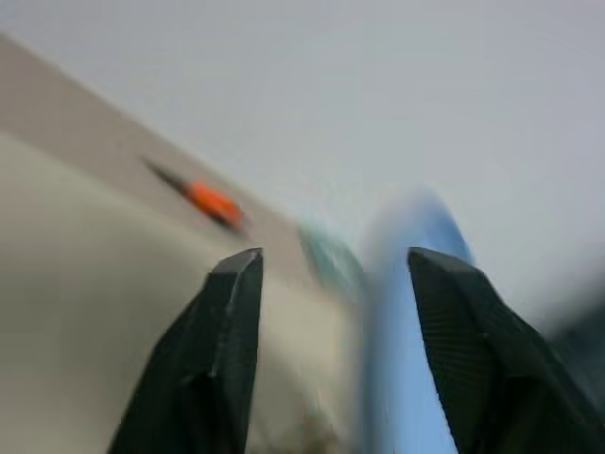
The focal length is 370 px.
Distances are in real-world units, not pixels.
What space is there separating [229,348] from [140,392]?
1.6cm

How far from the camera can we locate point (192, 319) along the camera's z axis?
68 mm

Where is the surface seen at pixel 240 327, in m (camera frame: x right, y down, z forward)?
(-0.012, 0.019, 0.072)

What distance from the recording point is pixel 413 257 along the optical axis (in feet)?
0.318

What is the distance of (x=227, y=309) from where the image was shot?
2.69 inches

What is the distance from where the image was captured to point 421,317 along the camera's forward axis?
3.66 inches

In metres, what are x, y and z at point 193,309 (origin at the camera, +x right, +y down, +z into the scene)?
(-0.021, 0.015, 0.071)

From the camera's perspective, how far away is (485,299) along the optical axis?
7.0 centimetres

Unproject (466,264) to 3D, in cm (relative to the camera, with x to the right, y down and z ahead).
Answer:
(3.6, 0.8, 8.3)

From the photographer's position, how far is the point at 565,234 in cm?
85.9

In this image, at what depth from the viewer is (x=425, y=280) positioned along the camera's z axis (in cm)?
8.7

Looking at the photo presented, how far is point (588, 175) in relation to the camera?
0.826 metres

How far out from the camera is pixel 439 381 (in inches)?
3.08
